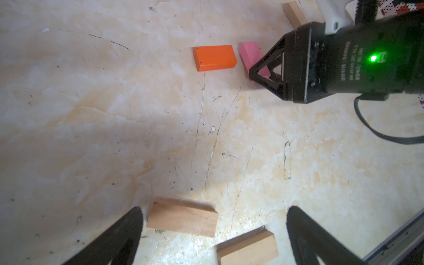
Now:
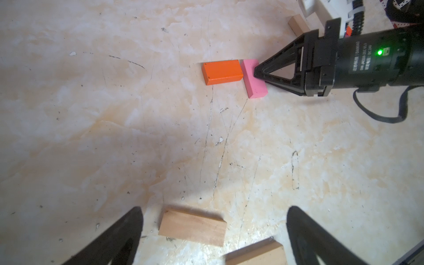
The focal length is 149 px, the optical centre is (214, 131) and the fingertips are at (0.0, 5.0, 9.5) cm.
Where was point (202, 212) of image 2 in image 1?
[193, 203]
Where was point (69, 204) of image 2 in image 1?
[47, 197]
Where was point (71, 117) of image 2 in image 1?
[46, 102]
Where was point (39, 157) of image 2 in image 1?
[9, 145]
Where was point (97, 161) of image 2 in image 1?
[77, 150]
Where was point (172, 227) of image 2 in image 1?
[162, 219]
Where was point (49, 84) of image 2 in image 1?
[18, 63]
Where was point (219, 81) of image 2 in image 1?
[211, 67]
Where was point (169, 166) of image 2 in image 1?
[158, 156]
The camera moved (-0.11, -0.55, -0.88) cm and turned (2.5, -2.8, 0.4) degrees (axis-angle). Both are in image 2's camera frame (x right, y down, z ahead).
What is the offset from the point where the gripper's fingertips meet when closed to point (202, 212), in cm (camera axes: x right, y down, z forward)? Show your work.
Same point in image 1: (193, 203)
Lens distortion: small
Without the rotation = (193, 203) rotated by (-2.5, 2.8, -0.4) degrees = (201, 211)
Parallax in x = 201 - 202 = -1 px, too small to triangulate
Estimated depth ≈ 18.8 cm
Right of the camera ≈ -1.4 cm
Down from the camera ≈ 9.6 cm
Offset = (right, down, depth) - fingertips = (-1.4, 9.6, 18.8) - (0.0, 5.0, 9.5) = (-1.4, 4.6, 9.3) cm
Is that point where the fingertips would close? no
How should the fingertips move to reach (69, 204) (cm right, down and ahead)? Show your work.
Same point in image 1: (47, 197)
Lens distortion: small
Without the rotation = (47, 197) rotated by (-2.5, 2.8, -0.4) degrees = (60, 202)
Parallax in x = 60 - 69 = -9 px, too small to triangulate
Estimated depth ≈ 15.6 cm
Right of the camera ≈ -15.2 cm
Down from the camera ≈ 7.2 cm
Offset = (right, down, depth) - fingertips = (-15.2, 7.2, 15.6) - (0.0, 5.0, 9.5) = (-15.2, 2.2, 6.1) cm
Is that point where the fingertips would close? no
